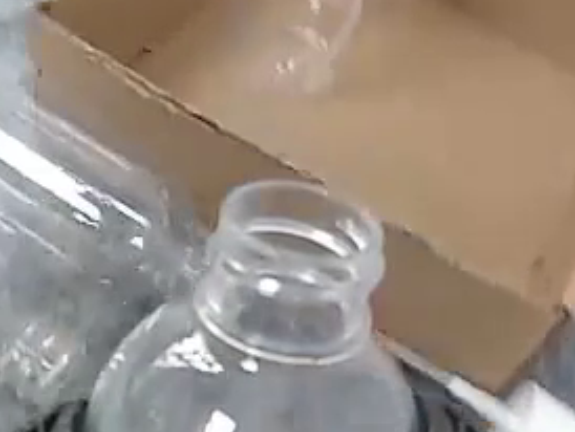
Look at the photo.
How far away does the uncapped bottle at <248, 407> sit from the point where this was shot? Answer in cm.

11.6 centimetres

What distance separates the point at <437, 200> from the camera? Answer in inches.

12.0 inches

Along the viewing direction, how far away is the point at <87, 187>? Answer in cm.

27.9 centimetres

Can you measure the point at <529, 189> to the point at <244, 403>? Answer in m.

0.219 metres

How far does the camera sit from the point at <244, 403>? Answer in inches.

4.6 inches

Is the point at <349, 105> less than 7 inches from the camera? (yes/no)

no

